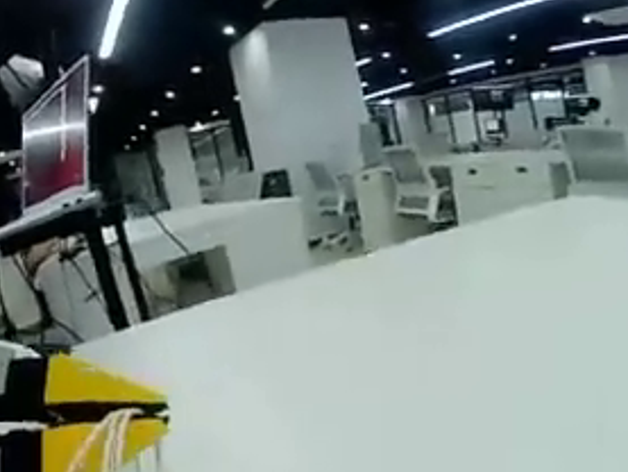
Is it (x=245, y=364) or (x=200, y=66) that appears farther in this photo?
(x=200, y=66)

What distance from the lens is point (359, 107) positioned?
4964 millimetres

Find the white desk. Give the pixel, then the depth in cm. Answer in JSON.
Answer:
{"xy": [504, 355], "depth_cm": 31.0}

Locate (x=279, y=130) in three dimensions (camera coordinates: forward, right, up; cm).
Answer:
(474.9, -32.8, 107.6)

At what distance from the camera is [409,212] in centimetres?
346.1

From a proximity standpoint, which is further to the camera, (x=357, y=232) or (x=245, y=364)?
(x=357, y=232)

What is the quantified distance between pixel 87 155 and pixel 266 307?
1.334ft

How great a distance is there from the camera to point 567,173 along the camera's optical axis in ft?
7.36

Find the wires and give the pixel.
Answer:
(112, 443)

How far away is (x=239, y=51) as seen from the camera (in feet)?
16.86

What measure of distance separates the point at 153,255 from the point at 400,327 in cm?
171.0

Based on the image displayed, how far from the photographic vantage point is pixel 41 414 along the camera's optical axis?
0.499 feet

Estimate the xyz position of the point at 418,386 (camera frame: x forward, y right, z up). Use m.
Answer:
(0.290, 0.068, -0.095)

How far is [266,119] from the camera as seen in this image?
4.90 m

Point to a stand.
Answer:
(114,264)

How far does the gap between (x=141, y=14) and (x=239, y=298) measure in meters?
4.45

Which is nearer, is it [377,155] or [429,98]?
[377,155]

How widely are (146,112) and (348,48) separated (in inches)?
99.89

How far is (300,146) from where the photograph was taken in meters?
4.79

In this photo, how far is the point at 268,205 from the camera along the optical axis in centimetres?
215.8
